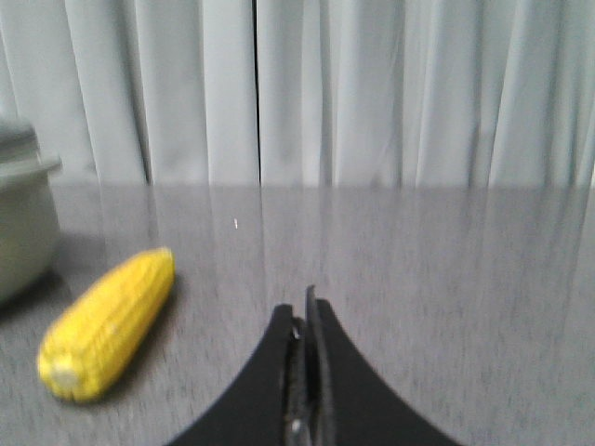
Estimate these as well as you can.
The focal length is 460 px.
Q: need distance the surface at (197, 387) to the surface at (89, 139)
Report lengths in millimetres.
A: About 611 millimetres apart.
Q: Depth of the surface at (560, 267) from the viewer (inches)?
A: Around 18.4 inches.
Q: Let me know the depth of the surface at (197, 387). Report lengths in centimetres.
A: That's 30.1 centimetres.
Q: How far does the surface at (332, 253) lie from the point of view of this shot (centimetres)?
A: I'd estimate 50.9 centimetres.
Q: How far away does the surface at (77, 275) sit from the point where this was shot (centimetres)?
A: Maybe 46.2 centimetres.
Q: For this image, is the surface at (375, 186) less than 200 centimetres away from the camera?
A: yep
